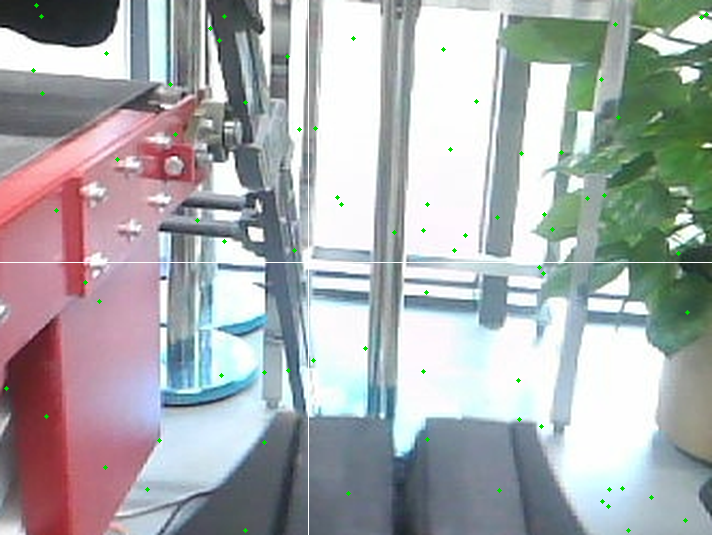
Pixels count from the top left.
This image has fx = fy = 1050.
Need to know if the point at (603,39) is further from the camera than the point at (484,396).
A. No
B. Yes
A
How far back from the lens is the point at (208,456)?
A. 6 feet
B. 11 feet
A
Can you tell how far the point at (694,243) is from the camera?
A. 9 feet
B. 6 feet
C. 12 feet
B
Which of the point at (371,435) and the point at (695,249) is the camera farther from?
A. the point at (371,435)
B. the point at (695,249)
B
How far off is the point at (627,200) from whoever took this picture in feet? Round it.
5 feet
